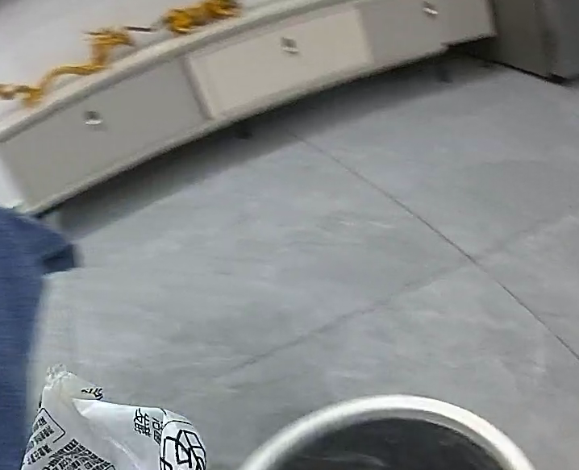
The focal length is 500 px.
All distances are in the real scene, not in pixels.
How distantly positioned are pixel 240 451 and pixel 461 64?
1839mm

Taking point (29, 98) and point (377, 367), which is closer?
point (377, 367)

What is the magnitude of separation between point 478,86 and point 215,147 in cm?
98.4

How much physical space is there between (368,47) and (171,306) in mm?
1135

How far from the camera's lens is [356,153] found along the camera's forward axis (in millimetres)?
1404

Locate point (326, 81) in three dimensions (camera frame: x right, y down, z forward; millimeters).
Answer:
(141, -516, 1617)

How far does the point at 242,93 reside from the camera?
1.533m

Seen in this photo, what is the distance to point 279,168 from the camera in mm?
1441

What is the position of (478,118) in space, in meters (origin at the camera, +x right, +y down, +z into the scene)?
(0.596, -0.389, 1.458)

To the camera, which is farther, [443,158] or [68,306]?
[443,158]

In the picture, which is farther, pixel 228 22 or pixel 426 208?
pixel 228 22

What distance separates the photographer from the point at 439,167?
1.242 m

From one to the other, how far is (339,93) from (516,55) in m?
0.734

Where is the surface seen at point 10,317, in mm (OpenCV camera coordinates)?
(-231, 61, 364)

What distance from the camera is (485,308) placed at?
806mm

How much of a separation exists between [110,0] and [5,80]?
44.7 cm

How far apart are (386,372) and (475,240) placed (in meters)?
0.379

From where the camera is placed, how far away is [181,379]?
826 millimetres

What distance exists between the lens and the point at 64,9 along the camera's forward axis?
1.442 m

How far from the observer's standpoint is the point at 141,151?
147.9cm

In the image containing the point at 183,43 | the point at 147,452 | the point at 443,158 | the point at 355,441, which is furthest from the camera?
the point at 183,43

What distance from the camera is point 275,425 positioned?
699mm

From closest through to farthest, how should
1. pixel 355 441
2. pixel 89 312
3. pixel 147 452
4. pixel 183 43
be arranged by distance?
pixel 147 452
pixel 355 441
pixel 89 312
pixel 183 43
